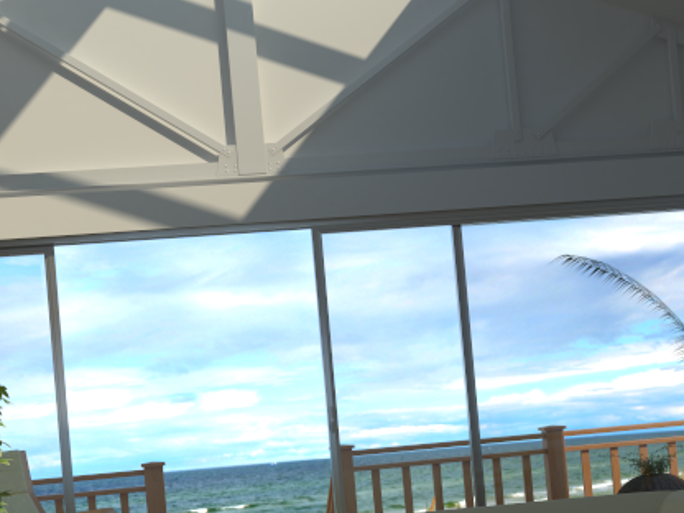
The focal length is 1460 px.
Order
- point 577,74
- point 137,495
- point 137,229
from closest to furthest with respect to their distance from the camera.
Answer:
point 137,229 → point 577,74 → point 137,495

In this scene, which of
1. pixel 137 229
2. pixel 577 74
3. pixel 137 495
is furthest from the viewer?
pixel 137 495

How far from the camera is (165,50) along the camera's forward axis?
24.3ft

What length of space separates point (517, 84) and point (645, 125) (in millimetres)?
717

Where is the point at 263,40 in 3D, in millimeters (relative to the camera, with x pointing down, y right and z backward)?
(-1084, -392, -7474)

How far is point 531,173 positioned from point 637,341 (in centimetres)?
103

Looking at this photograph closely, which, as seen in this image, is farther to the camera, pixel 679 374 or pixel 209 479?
pixel 209 479

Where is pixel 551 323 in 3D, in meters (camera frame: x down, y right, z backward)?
(0.34, 1.08, -7.47)

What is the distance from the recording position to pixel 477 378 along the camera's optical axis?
7383mm

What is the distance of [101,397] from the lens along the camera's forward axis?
13.6 meters

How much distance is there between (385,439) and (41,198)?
6.76 feet

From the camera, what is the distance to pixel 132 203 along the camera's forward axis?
7185mm

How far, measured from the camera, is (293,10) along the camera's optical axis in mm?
7512

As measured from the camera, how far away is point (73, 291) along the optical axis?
13.6m

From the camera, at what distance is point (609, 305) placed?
7.52m

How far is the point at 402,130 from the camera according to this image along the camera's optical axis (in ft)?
24.7

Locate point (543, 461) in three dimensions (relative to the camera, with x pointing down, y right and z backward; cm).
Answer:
(105, 103, -738)

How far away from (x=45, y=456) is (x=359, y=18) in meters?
2.71

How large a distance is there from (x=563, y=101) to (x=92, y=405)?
7.17 m

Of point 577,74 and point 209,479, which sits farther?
point 209,479

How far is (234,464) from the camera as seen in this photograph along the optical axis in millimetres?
13705

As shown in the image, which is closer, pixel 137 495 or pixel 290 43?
pixel 290 43

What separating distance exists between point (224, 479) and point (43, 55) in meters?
7.07
